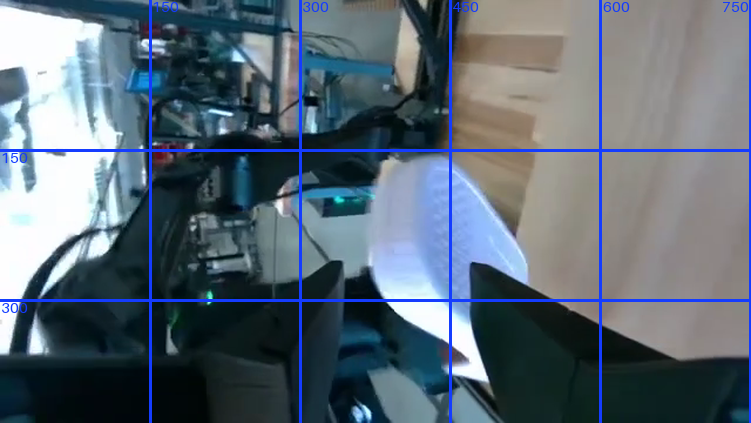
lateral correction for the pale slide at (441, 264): Right.
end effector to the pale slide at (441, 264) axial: 52 millimeters.
